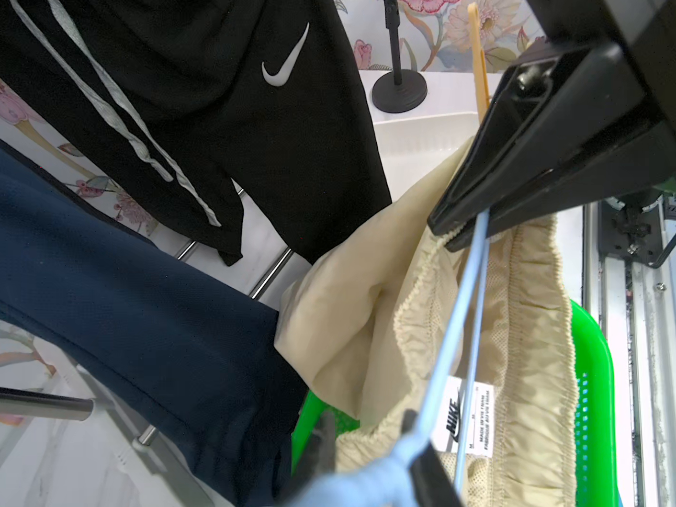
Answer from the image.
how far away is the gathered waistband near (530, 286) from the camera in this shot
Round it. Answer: 17 cm
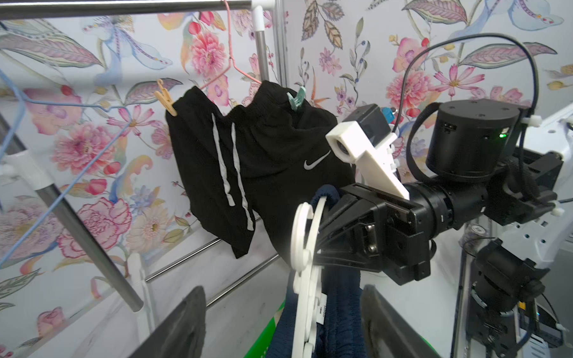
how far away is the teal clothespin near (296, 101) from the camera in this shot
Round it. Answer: 38 cm
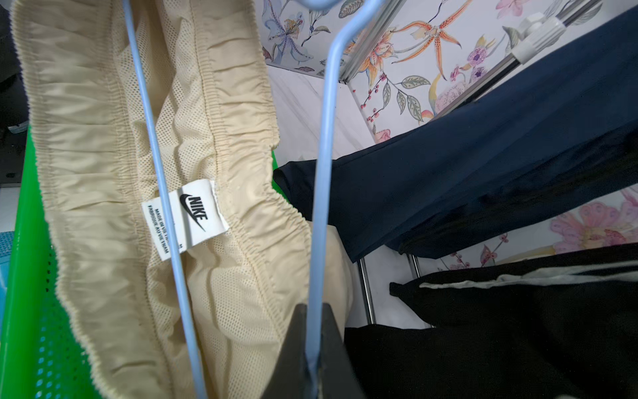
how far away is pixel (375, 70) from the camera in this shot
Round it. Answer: 75 cm
